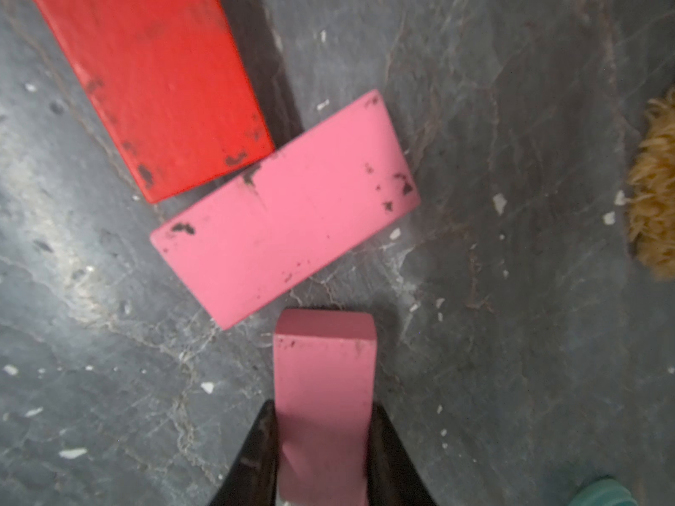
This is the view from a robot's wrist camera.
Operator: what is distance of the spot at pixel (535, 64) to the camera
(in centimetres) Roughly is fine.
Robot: 9 cm.
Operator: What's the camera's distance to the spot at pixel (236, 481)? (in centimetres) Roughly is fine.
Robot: 6 cm.
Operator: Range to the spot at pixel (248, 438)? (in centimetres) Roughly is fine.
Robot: 8 cm.
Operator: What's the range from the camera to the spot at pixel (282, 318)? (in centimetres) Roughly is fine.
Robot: 8 cm.
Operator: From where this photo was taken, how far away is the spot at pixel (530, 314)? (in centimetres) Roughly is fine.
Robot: 12 cm.
